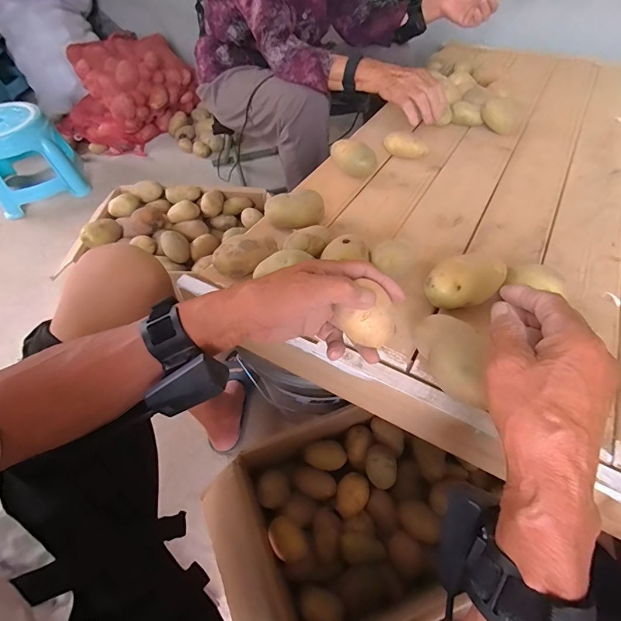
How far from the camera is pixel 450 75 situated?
33.32 inches

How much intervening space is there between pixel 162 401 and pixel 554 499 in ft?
0.924

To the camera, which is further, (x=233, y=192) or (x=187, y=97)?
(x=187, y=97)

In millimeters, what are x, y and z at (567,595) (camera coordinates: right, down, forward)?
(135, 150, 193)

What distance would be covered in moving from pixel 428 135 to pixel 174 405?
27.86 inches

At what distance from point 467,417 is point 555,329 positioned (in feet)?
0.521

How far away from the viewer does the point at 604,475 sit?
0.343 meters

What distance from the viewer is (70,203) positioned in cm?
130.3

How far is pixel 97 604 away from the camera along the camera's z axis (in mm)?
348

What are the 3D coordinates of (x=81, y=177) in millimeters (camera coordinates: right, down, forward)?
(-814, -474, 1305)

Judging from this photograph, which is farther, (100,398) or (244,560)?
(244,560)

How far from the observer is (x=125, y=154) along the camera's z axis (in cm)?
145.3

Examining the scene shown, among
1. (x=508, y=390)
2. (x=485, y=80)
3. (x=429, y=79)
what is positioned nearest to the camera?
(x=508, y=390)

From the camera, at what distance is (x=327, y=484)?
631mm

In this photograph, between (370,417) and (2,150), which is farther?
(2,150)

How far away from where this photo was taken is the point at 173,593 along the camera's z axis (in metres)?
0.401

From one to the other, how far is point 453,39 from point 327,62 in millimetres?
570

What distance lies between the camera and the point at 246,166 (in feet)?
4.736

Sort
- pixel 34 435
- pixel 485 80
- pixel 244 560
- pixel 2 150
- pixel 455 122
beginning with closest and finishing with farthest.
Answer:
pixel 34 435, pixel 244 560, pixel 455 122, pixel 485 80, pixel 2 150

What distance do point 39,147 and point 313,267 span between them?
133.3 centimetres

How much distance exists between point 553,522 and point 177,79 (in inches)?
67.12

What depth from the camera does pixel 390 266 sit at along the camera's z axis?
17.72 inches

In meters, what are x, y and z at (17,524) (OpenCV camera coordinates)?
(-0.287, 0.209, 0.360)
